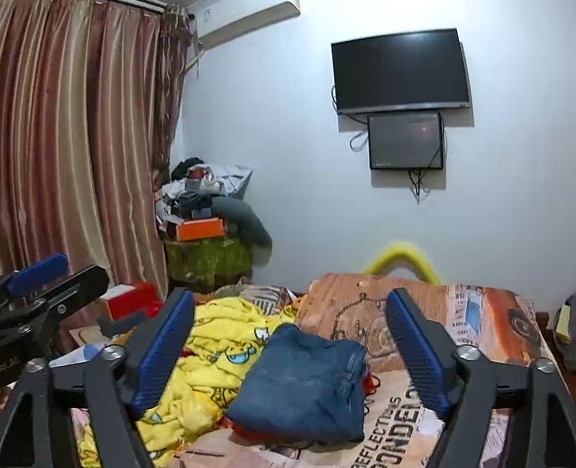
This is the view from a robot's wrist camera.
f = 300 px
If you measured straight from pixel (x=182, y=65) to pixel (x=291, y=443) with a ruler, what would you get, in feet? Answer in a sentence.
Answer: The distance is about 7.9 ft.
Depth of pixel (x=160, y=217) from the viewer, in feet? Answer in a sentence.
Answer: That's 6.0 ft.
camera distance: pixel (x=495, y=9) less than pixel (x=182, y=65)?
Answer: yes
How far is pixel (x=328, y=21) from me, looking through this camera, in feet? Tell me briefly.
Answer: Maybe 4.7 ft.
